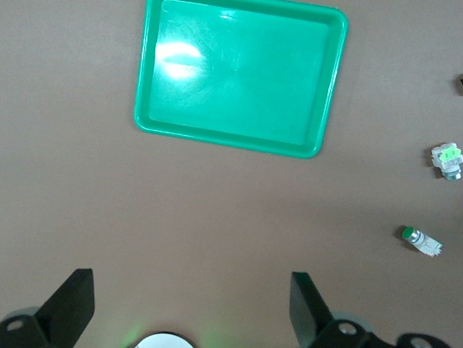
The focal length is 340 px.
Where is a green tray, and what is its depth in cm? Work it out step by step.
Pixel: (241, 70)
Endpoints: (141, 55), (334, 85)
Size in pixels = sqrt((334 - 141)^2 + (85 - 55)^2) = 195 px
Actual size: about 33.7 cm
Depth = focal length * actual size / size in pixels = 340 * 33.7 / 195 = 58.8 cm
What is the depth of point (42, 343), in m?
0.092
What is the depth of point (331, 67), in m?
0.568
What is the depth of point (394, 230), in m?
0.641
